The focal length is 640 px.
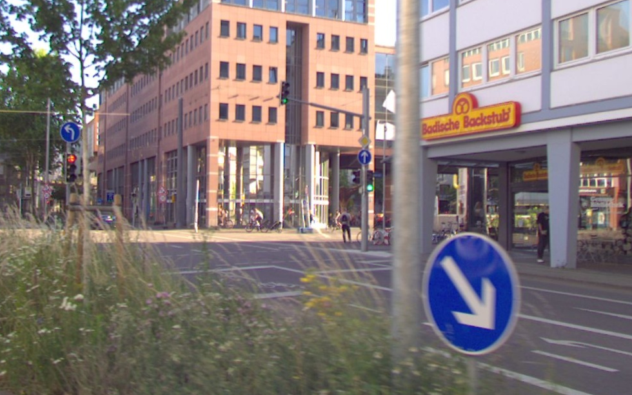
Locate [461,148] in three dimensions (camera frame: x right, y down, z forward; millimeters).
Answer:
(4757, -1583, 21929)

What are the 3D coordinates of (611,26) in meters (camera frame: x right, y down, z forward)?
(7.30, -4.16, 16.79)

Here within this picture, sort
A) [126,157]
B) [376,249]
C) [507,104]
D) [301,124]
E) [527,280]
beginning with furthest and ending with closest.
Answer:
[126,157] → [301,124] → [376,249] → [507,104] → [527,280]

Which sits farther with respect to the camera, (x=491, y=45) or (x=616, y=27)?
(x=491, y=45)

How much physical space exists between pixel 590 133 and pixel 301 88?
37579mm

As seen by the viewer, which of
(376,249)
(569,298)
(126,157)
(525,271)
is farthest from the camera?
(126,157)

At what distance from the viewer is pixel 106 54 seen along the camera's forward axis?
720cm

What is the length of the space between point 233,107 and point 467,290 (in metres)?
38.5

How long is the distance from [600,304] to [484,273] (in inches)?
233

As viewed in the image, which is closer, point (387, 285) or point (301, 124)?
point (387, 285)

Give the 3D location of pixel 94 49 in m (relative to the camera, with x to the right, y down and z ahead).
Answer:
(-2.77, -1.80, 7.77)

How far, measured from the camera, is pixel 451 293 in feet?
40.5

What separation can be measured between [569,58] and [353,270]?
7.88m

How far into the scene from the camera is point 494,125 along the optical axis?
19.6 metres

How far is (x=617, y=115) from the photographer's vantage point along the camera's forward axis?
16.4 m

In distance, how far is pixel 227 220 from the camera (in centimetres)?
4968

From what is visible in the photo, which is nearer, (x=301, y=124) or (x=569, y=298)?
(x=569, y=298)

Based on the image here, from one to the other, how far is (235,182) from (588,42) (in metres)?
37.8

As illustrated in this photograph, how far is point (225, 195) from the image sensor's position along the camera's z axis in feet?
186

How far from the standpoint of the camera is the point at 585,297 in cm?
1222

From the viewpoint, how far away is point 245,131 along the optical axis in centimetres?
4997

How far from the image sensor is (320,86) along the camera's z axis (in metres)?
53.4

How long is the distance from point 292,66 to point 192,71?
8.39 metres
